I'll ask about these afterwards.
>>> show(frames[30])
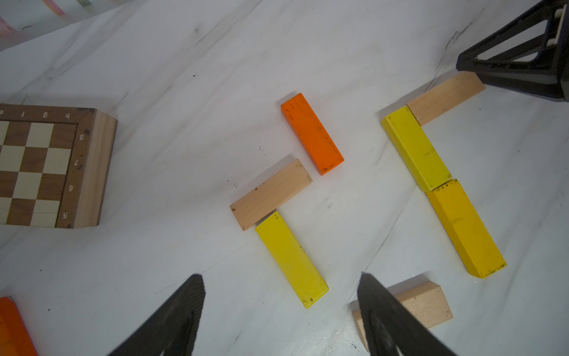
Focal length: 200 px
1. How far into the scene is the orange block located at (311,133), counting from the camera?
22.2 cm
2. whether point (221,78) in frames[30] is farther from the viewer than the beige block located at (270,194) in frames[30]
Yes
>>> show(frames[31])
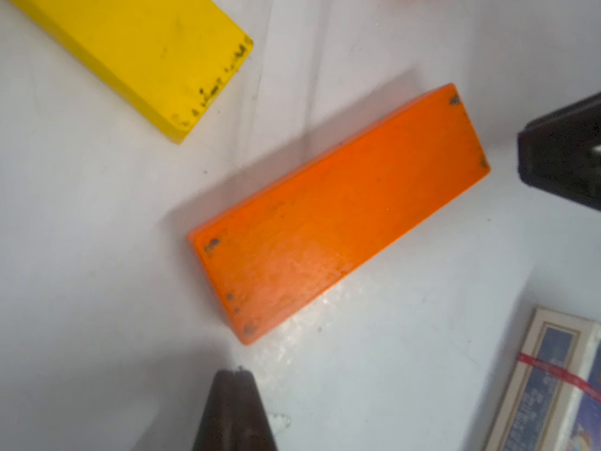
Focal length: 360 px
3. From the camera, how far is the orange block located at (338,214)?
9.8 cm
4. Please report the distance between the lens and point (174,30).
7.8 cm
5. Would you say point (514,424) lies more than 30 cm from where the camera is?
No
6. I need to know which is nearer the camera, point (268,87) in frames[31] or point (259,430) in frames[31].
Point (259,430) in frames[31]
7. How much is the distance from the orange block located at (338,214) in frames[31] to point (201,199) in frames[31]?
3.6 cm
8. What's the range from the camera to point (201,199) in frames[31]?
9.6 cm
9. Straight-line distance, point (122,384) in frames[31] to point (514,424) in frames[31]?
12.3 cm
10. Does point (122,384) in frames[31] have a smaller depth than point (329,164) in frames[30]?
Yes
